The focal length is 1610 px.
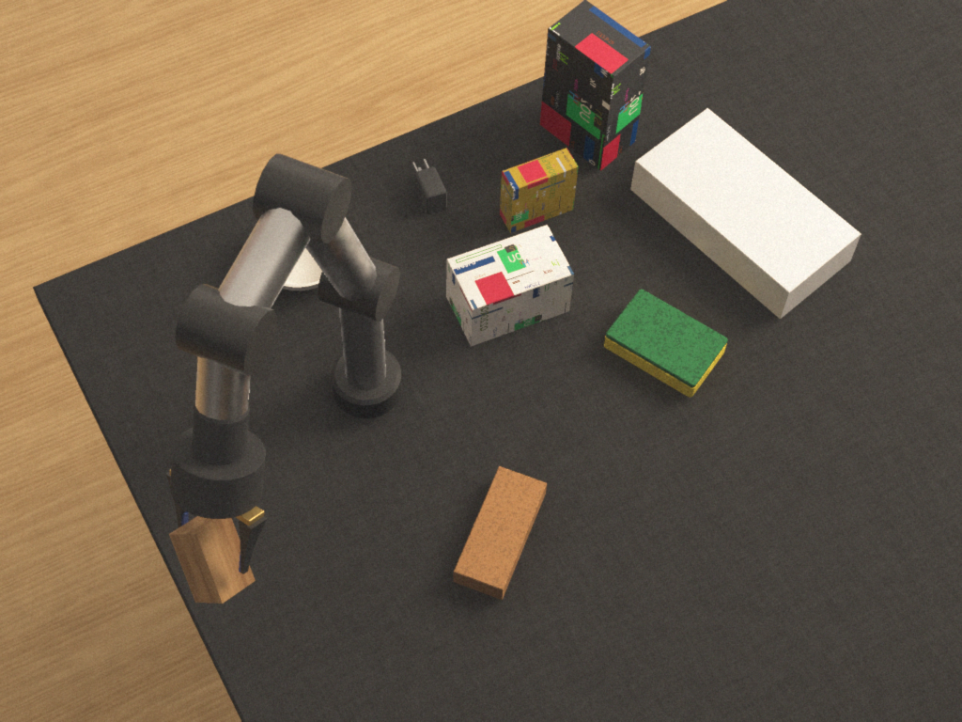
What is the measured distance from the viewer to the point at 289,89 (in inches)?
118.38

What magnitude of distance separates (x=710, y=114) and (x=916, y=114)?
0.26 meters

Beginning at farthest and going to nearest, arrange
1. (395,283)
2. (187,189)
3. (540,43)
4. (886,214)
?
1. (540,43)
2. (187,189)
3. (886,214)
4. (395,283)

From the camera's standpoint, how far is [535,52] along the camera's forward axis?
3.07 metres

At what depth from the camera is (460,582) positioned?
152.6 centimetres

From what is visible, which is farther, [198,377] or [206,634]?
[206,634]

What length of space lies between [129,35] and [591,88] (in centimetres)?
161.7

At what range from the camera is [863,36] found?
1.90 m

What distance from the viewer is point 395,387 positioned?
1.60 metres

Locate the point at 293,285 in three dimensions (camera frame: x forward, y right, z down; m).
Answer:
(1.659, -0.193, -0.078)

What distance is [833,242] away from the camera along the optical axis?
66.14 inches

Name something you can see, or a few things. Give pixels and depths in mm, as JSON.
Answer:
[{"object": "box", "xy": [744, 212], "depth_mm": 1697}]

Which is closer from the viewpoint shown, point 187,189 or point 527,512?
point 527,512

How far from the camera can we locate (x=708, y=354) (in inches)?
64.41

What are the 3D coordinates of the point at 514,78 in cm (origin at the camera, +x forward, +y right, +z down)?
(303.3, 6.3, -53.1)

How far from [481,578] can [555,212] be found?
0.44 metres

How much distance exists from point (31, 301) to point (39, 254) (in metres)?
0.10

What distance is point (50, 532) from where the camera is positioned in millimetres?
2540
